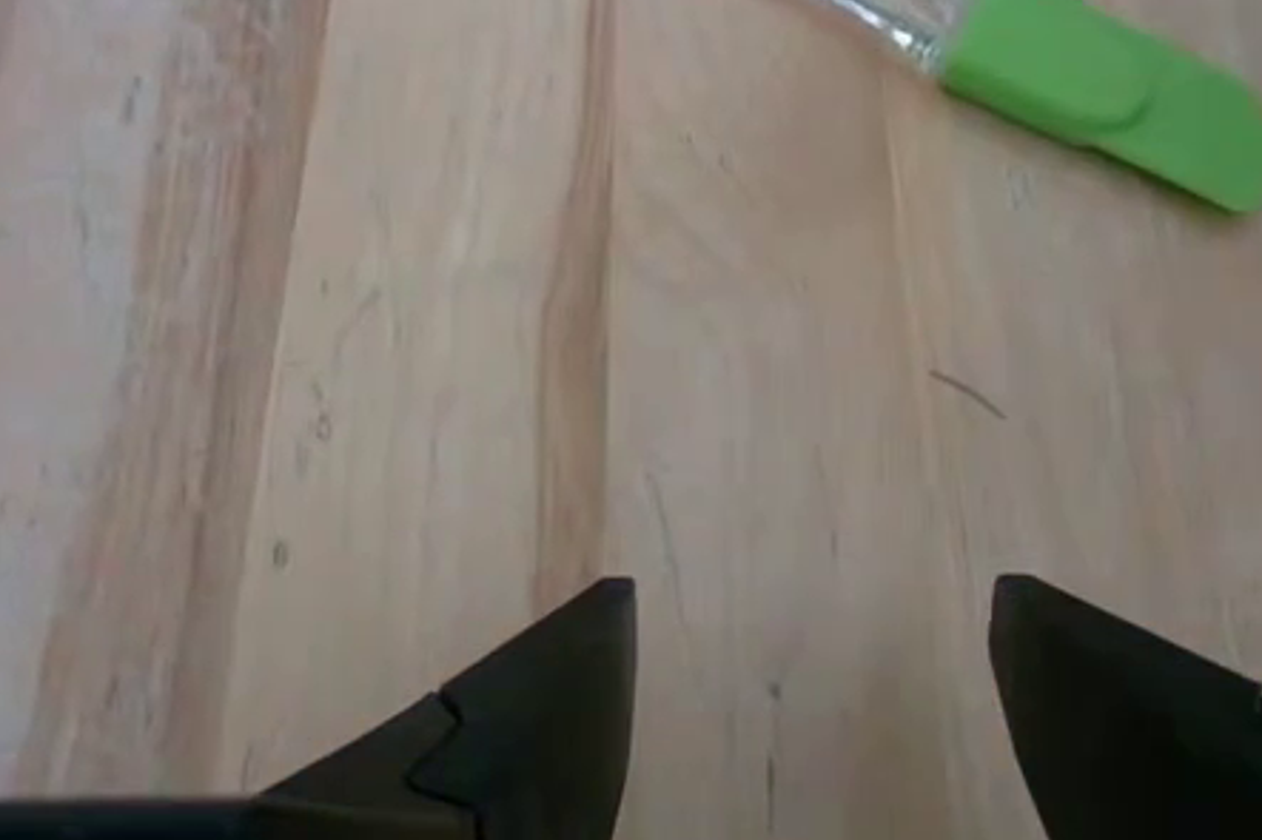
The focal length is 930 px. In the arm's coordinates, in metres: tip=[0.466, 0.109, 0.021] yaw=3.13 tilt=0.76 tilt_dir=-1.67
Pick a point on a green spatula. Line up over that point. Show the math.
Green spatula: at (1044, 61)
Where the gripper would land: (784, 646)
Offset right in the picture: about 0.047 m
Offset up in the picture: about 0.103 m
Picture right, in the arm's axes = (cos(yaw), sin(yaw)) = (cos(3.13), sin(3.13)) = (-1.000, 0.012)
Picture up, in the arm's axes = (-sin(yaw), cos(yaw)) = (-0.012, -1.000)
Move = offset right * picture right + offset up * picture up = 0.047 * (-1.000, 0.012) + 0.103 * (-0.012, -1.000) = (-0.048, -0.102) m
Target = tip + move = (0.466, 0.109) + (-0.048, -0.102) = (0.418, 0.007) m
Distance to move = sqrt((-0.048)^2 + (-0.102)^2) = 0.113 m
Lined up already (within 0.02 m)? 0.113 >= 0.02, so no
